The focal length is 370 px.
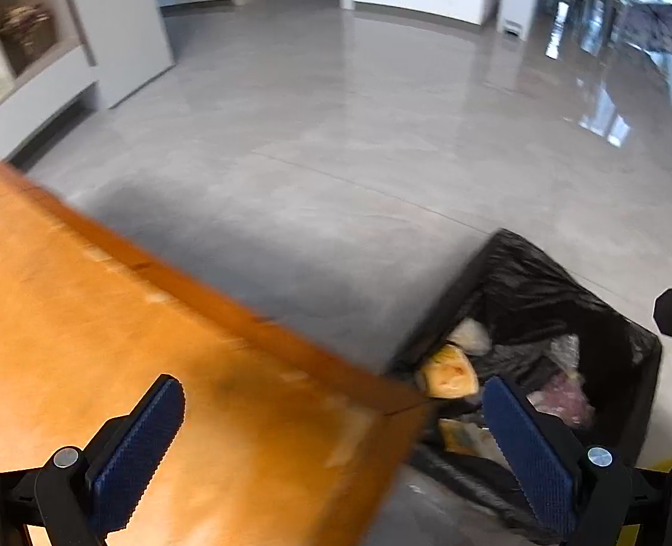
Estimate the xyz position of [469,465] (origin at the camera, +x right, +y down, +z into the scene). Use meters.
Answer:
(0.143, 0.205, 0.335)

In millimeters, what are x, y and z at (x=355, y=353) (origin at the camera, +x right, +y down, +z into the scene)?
(32, 135, 611)

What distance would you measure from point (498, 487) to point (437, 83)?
123.7cm

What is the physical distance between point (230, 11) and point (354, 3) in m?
0.836

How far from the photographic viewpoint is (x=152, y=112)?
113.7cm

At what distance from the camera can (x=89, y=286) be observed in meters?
0.190

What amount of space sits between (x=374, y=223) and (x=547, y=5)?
268.3 centimetres

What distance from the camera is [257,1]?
199.0 centimetres

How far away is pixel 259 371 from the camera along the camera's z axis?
0.160m

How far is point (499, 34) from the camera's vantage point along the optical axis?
5.002 feet

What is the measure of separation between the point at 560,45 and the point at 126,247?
2.378 m

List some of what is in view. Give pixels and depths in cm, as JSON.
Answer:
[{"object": "pink bag", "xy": [563, 399], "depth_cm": 46.6}, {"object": "yellow wrapper", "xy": [447, 373], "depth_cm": 53.8}, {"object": "white bin", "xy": [519, 3], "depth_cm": 133.8}, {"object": "orange wooden table", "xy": [96, 322], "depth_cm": 17.6}]

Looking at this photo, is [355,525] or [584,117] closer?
[355,525]

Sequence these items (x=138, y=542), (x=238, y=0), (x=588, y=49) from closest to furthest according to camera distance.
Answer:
(x=138, y=542)
(x=588, y=49)
(x=238, y=0)

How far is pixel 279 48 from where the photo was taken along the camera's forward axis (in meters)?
1.371

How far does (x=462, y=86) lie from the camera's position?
1133 mm

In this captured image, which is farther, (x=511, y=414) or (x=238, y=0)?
(x=238, y=0)

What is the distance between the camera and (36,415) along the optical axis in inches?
5.61
